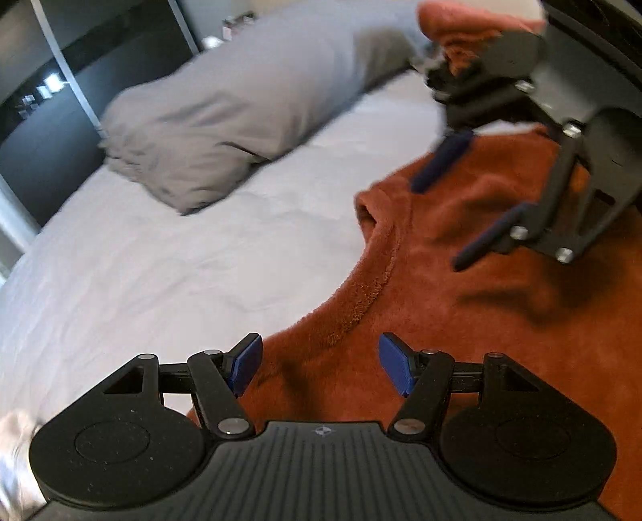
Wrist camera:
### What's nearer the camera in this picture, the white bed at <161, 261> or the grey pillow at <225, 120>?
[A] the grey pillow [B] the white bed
B

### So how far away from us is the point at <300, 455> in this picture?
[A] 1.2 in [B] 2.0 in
B

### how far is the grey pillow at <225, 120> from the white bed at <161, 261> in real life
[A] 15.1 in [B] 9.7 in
B

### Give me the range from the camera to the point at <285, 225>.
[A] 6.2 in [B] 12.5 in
B

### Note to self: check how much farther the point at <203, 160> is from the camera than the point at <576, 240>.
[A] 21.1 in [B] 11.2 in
B

